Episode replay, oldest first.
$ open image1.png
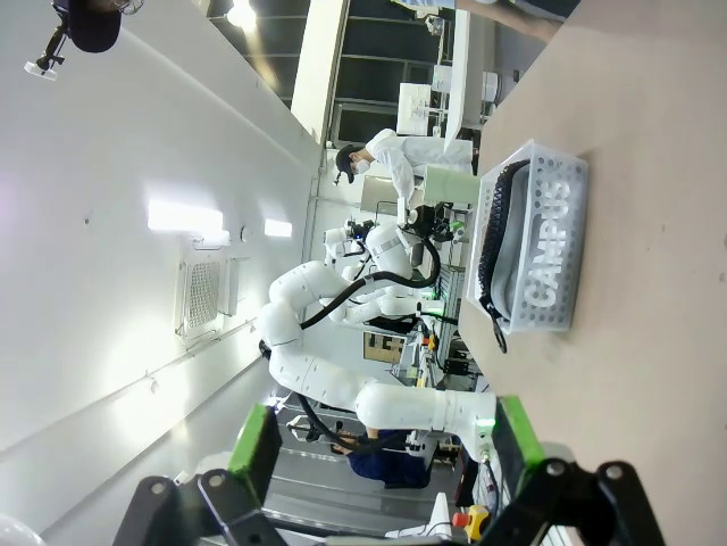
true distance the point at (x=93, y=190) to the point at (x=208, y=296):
1.59m
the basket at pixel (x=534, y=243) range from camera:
0.42m
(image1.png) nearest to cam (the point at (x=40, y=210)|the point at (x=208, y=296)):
the point at (x=40, y=210)
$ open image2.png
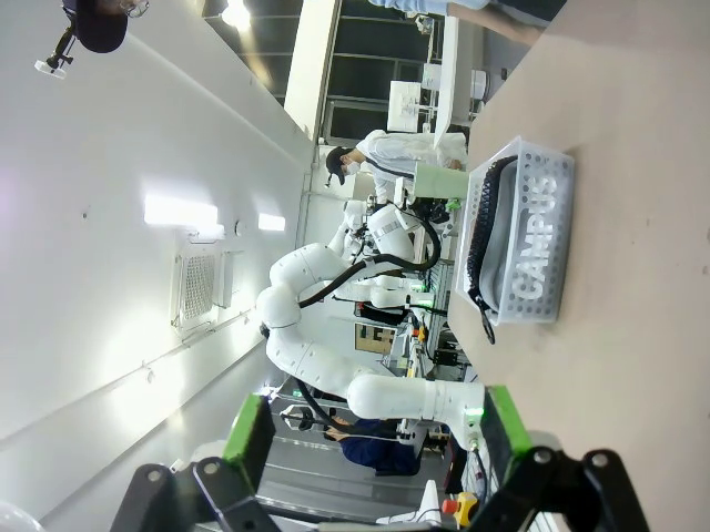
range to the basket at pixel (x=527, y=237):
0.43m
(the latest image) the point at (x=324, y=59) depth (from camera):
5.44m
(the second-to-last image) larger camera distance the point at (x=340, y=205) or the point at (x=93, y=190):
the point at (x=340, y=205)
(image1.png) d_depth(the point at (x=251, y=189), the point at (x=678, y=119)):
3.69m
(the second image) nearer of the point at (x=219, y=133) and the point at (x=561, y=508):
the point at (x=561, y=508)
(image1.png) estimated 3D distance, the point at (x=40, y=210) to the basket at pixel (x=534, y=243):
2.01m
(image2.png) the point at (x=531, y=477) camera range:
0.09m
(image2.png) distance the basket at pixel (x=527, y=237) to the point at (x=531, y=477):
0.38m
